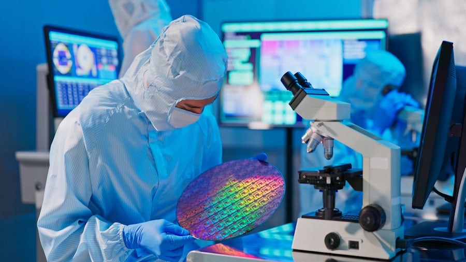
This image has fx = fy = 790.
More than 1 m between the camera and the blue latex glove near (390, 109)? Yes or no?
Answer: Yes.
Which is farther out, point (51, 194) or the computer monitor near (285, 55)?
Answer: It's the computer monitor near (285, 55).
